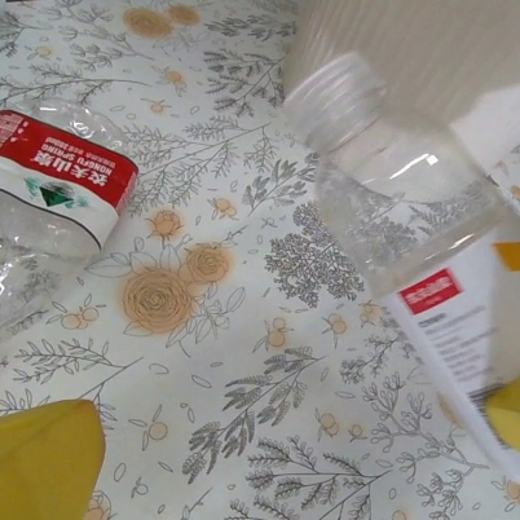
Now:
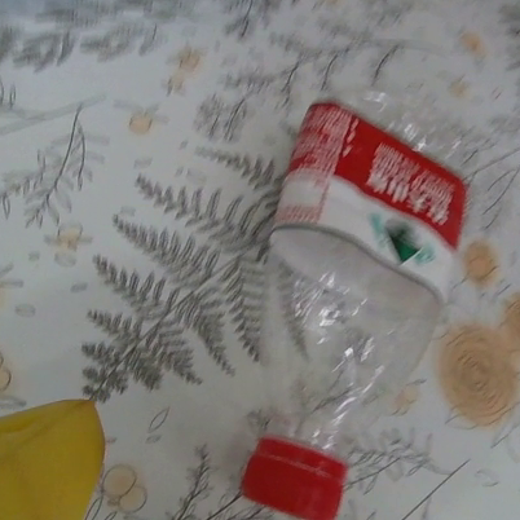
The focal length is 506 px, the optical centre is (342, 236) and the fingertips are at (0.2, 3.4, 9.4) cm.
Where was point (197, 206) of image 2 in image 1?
out of view
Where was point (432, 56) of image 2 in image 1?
[136, 87]
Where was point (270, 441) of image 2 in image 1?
out of view
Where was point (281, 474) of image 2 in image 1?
out of view
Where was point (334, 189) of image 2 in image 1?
out of view
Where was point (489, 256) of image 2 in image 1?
[176, 219]
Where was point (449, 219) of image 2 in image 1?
[108, 184]
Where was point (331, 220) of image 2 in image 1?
out of view
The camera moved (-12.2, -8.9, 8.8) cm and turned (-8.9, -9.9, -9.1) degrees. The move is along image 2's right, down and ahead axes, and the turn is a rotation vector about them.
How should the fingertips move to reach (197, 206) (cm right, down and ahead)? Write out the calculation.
Same point in image 1: out of view, so can't triangulate
Depth ≈ 21.3 cm
Right of the camera = (x - centre x) × depth / focal length = (197 - 342) × 21.3 / 506 = -6.1 cm
Down from the camera = (y - centre y) × depth / focal length = (206 - 236) × 21.3 / 506 = -1.3 cm
From the fingertips = (right, down, depth) - fingertips = (-6.1, -1.3, 21.3) - (0.2, 3.4, 9.4) = (-6.3, -4.7, 11.9) cm
Between the fingers? no
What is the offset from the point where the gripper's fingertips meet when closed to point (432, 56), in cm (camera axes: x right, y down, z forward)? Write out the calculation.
Same point in image 1: (136, 87)
Lens distortion: small
Corrected for the turn = (136, 87) rotated by (8.9, 9.9, 9.1) degrees = (254, -18)
Disparity in x = 254 - 432 = -178 px
Pixels from centre = 254 - 342 = -88 px
Depth = (focal length × move right - pixels from centre × move ahead) / disparity = (506 × (-12.2) - (-88) × 8.8) / (-178) = (-6173.2 - (-774.4)) / (-178) = -5398.8 / (-178) = 30.3 cm
Right of the camera ≈ 5.5 cm
Down from the camera ≈ -10.9 cm
From the fingertips = (right, down, depth) - fingertips = (5.5, -10.9, 30.3) - (0.2, 3.4, 9.4) = (5.3, -14.3, 20.9) cm
Between the fingers? no
